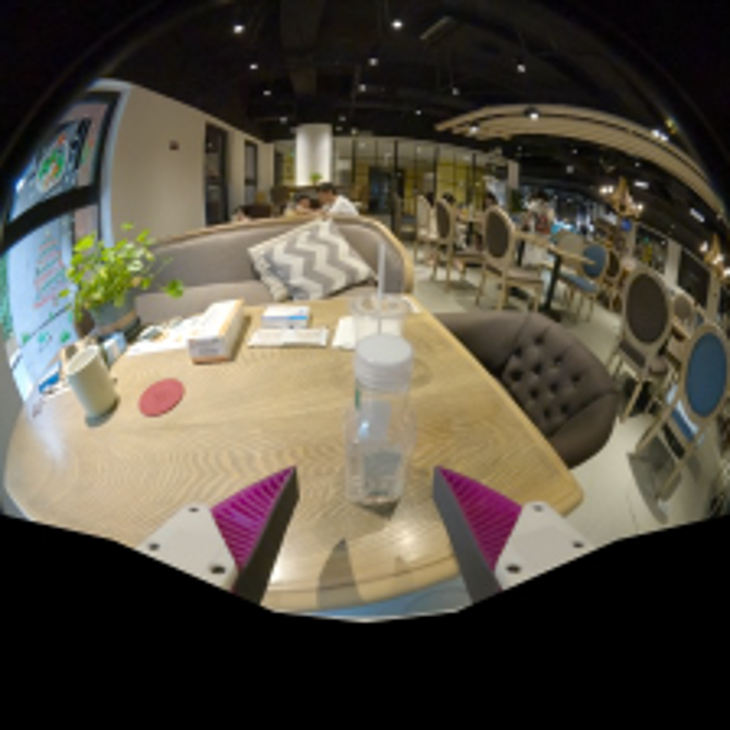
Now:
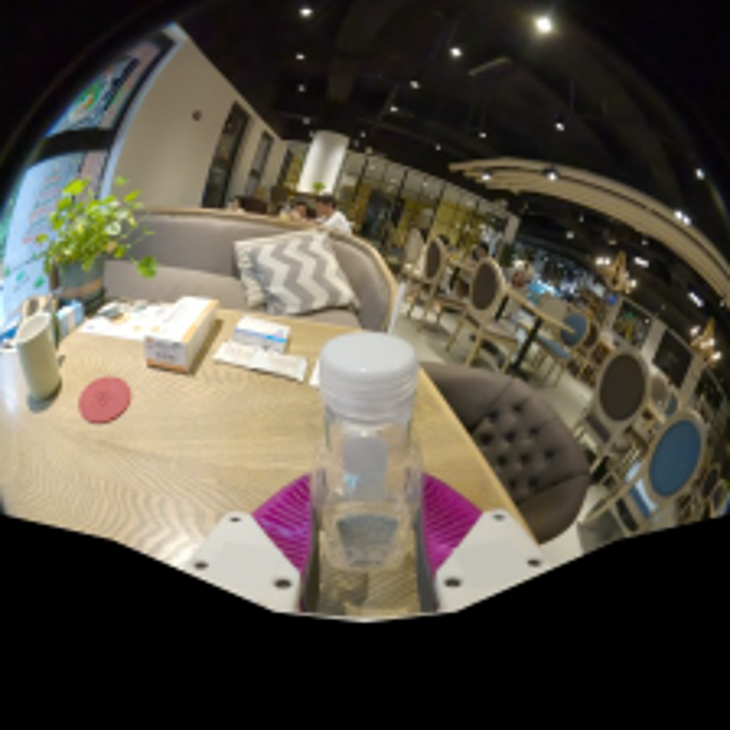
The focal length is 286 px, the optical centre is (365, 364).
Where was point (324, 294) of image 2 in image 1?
[342, 275]
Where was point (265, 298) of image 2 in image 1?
[289, 291]
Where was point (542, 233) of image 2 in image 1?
[543, 172]
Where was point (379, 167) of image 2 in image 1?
[369, 144]
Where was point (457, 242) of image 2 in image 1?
[467, 198]
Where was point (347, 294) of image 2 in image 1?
[363, 271]
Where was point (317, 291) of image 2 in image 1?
[335, 274]
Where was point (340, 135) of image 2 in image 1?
[321, 124]
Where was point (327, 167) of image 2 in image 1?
[318, 157]
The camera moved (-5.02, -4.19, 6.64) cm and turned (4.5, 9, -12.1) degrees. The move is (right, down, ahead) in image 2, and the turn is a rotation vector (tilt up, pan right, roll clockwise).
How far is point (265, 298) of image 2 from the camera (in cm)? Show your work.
In image 1: (289, 291)
Lens distortion: small
With the camera's turn undone = (289, 291) rotated by (-4.5, -9, 12.1) degrees = (256, 292)
Parallax in x = 256 − 265 = -9 px, too small to triangulate
Depth ≈ 113.0 cm
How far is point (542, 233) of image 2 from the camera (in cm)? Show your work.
In image 1: (543, 172)
Lens distortion: too large to triangulate
Depth ≈ 528.9 cm
